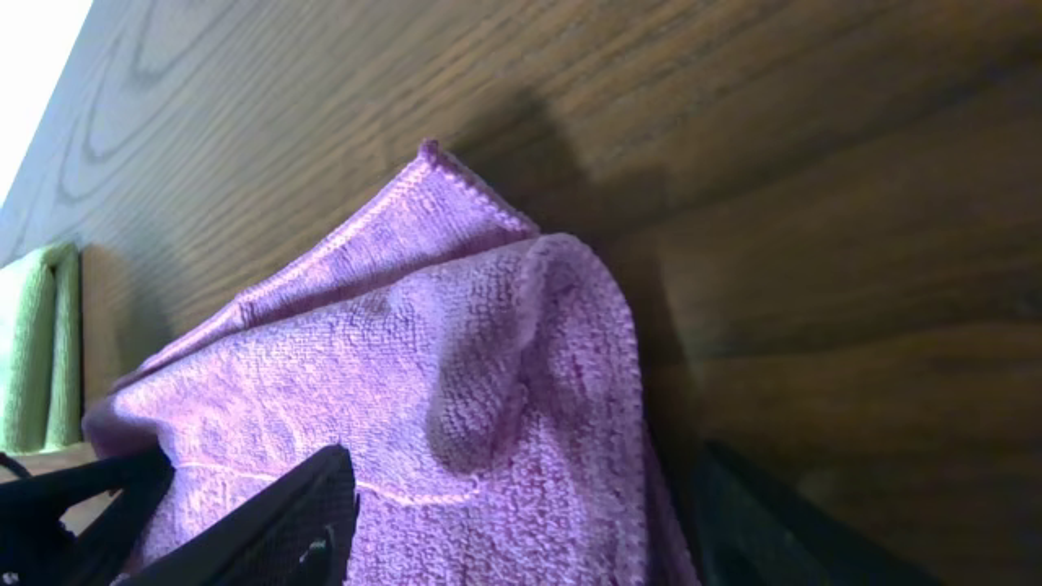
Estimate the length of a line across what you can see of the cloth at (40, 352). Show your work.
Physical size ~ 14.3 cm
Opposite edges: (40, 248), (40, 451)
Apparent size = 451 - 248 = 203 px
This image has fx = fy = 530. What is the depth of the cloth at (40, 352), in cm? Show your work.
Distance = focal length * physical size / apparent size = 530 * 14.3 / 203 = 37.3 cm
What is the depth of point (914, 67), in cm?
7.6
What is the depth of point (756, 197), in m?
0.090
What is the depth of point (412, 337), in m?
0.114
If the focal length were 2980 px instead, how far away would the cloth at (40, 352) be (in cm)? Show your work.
Distance = focal length * physical size / apparent size = 2980 * 14.3 / 203 = 209.9 cm
